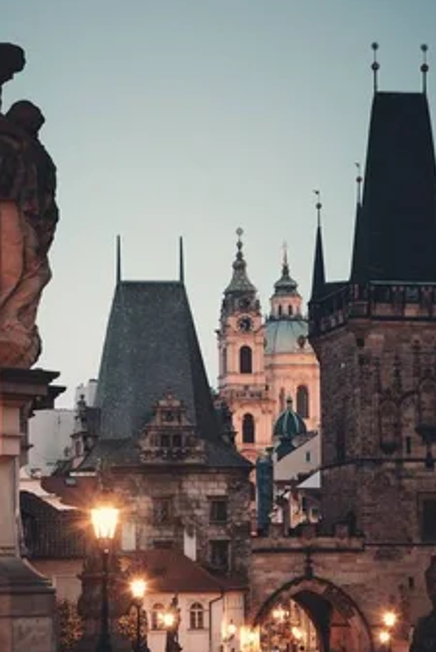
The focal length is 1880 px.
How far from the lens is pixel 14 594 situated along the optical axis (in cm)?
1289

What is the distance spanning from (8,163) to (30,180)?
204 millimetres

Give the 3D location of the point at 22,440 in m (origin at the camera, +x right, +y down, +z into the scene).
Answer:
(-1.47, 0.86, 14.07)

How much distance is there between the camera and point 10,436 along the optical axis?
13202 mm

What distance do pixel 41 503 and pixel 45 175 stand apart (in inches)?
1790

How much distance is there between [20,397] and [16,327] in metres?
0.61

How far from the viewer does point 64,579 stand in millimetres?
57557

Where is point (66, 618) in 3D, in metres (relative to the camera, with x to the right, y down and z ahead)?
(-3.26, 6.30, 40.43)

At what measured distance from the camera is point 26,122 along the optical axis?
47.1ft

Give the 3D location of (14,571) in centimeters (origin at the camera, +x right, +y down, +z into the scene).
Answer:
(-142, 172, 1307)

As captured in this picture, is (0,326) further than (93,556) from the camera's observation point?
No

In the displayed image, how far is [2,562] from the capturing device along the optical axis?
13096 millimetres

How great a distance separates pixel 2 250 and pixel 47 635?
9.40ft

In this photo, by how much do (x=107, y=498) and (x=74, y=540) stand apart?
31707mm

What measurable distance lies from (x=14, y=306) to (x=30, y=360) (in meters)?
0.42

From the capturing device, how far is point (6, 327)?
13648mm

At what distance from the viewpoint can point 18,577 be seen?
13.0 metres

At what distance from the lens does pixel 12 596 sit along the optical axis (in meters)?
12.9

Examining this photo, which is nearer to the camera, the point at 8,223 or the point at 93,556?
the point at 8,223

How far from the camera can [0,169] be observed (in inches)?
547
